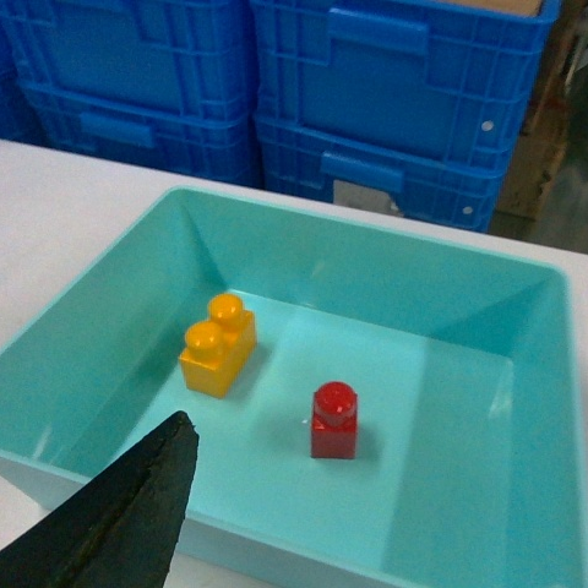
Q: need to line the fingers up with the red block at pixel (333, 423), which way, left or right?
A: Left.
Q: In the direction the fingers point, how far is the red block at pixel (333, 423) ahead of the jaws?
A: About 15.9 cm.
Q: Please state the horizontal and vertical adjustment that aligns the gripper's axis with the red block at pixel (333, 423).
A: Left 2.3 cm, down 15.4 cm.
